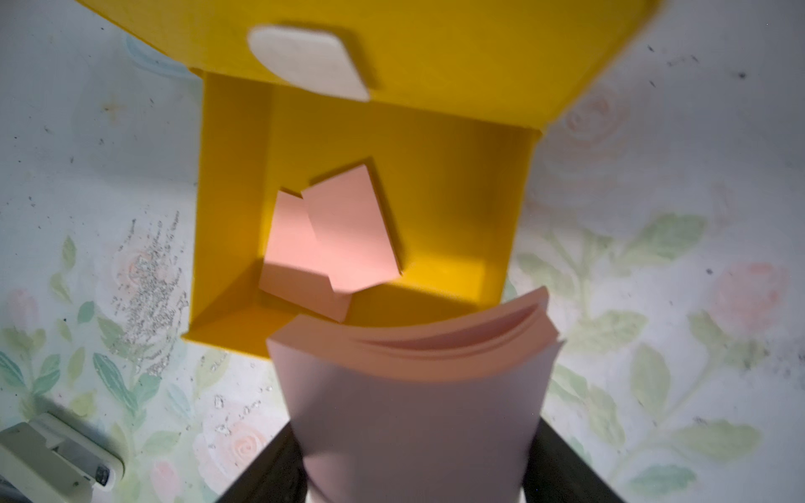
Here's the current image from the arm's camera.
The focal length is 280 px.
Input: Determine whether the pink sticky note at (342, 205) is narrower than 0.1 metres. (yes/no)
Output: yes
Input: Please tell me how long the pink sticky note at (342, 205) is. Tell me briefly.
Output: Best guess, 0.083 metres.
